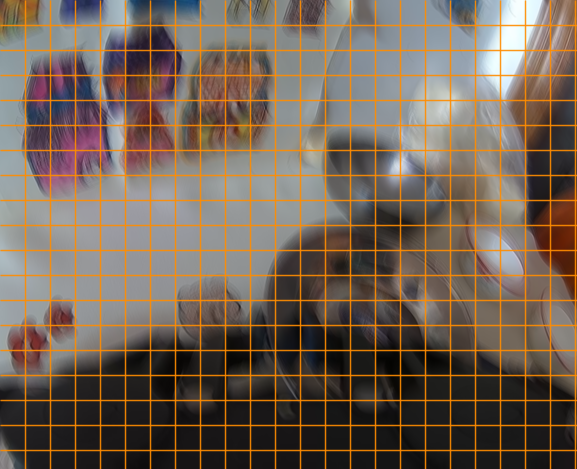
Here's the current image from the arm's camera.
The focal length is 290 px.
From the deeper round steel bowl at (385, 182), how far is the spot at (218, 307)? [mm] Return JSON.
{"result_mm": 202}
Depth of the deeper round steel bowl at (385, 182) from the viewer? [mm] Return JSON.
{"result_mm": 279}
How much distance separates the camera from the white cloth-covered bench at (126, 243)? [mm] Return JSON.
{"result_mm": 187}
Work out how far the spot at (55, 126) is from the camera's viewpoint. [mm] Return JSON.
{"result_mm": 157}
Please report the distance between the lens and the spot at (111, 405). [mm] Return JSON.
{"result_mm": 48}
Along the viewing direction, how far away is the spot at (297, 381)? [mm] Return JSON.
{"result_mm": 123}
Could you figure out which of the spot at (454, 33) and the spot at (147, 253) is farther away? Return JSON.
{"result": "spot at (454, 33)"}
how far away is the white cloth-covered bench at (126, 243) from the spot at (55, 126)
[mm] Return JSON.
{"result_mm": 112}
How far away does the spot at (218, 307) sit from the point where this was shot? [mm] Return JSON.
{"result_mm": 173}
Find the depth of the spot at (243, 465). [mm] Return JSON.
{"result_mm": 39}
